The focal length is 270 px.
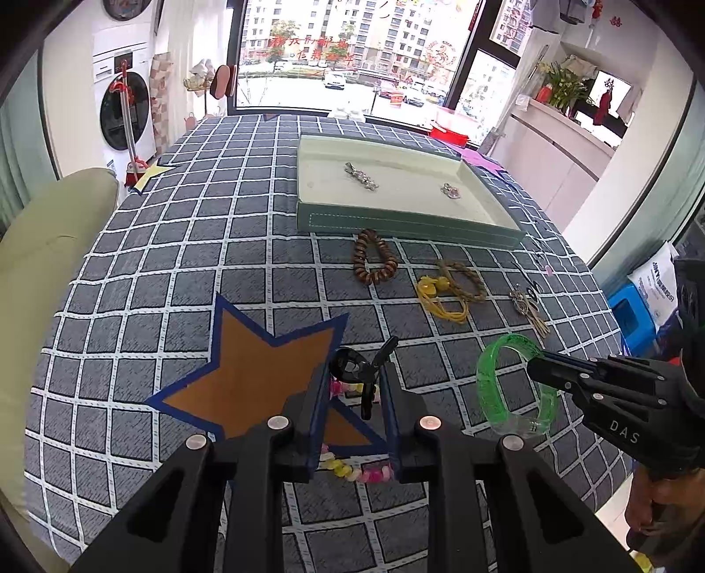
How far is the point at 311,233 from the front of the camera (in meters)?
0.258

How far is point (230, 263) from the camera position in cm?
21.7

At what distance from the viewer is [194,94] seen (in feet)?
3.959

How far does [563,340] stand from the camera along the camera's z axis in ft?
0.803

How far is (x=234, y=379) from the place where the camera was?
0.526 feet

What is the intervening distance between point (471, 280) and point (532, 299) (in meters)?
0.091

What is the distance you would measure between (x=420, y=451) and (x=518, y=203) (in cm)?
54.6

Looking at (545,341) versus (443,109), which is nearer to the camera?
(545,341)

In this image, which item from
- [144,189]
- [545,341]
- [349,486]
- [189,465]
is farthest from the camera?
[144,189]

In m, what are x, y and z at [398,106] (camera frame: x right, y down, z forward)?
(0.349, -1.578, 1.764)

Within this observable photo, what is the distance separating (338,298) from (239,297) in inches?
3.11

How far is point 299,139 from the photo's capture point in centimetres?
33.4

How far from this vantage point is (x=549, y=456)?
0.161 meters

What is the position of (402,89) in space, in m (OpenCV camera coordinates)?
(0.377, -1.676, 1.649)

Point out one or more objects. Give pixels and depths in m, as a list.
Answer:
- desk (132, 273): 0.186 m
- black hair clip (359, 368): 0.122 m

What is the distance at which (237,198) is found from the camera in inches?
10.76

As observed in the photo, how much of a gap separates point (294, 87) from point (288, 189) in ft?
6.523

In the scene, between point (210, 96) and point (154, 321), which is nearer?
point (154, 321)
